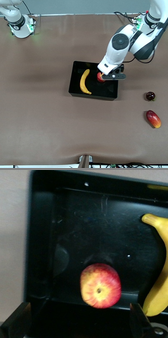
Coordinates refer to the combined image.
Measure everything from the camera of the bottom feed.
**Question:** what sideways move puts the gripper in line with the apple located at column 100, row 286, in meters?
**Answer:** 0.025 meters to the right

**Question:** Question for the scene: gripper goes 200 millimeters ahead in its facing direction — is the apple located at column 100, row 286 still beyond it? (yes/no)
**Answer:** no

